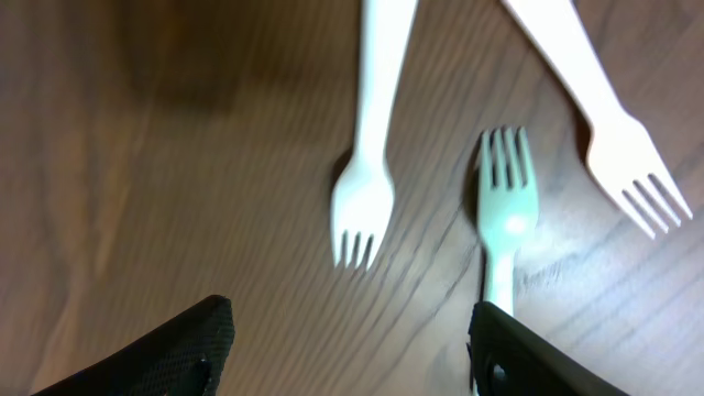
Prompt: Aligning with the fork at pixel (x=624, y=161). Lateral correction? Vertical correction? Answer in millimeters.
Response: About 117 mm right and 22 mm up.

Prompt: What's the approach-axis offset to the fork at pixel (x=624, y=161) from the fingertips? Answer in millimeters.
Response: The fork at pixel (x=624, y=161) is 73 mm ahead.

